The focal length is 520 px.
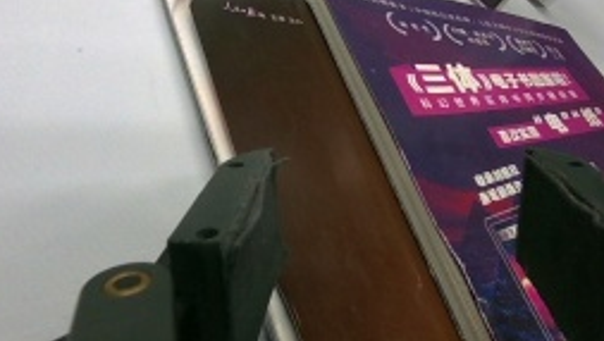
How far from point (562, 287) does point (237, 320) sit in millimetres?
53

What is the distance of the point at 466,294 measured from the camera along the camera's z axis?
0.458 feet

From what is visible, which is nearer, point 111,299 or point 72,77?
point 111,299

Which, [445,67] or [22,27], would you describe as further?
[445,67]

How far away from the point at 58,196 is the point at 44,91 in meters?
0.03

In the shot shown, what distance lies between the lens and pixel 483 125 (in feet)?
0.64

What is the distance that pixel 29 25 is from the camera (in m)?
0.16

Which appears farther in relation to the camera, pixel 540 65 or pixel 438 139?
pixel 540 65

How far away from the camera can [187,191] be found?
141 millimetres

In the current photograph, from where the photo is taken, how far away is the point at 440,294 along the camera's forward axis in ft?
0.47

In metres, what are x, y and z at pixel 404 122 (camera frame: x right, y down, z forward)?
(0.036, -0.016, 0.176)

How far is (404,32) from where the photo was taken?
21.5 centimetres

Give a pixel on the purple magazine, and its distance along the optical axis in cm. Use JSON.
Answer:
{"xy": [497, 103], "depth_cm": 21.0}

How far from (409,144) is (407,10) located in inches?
3.44

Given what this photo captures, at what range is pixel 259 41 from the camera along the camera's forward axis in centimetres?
18.2

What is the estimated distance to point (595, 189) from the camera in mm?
81

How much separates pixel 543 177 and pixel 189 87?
0.11m

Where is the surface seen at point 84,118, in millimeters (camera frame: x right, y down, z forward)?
(-57, -14, 144)
